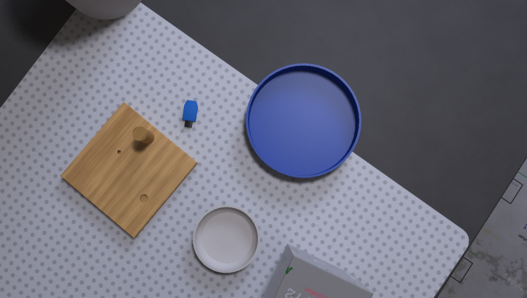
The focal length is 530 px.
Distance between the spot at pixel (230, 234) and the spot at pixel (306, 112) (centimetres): 15.4
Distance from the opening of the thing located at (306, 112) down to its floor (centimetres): 1.8
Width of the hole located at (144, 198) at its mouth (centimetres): 0.9
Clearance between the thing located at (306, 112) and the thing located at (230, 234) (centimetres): 5.2
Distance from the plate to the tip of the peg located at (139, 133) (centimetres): 3.7
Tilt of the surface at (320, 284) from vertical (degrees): 90
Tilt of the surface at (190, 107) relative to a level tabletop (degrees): 2
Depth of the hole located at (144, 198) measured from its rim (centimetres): 0.5
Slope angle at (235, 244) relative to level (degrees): 0
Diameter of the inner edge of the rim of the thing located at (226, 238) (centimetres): 6.6
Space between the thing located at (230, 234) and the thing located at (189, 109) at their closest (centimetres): 9.0
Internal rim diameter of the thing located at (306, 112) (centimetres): 11.7
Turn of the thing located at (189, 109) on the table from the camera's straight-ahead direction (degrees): 8
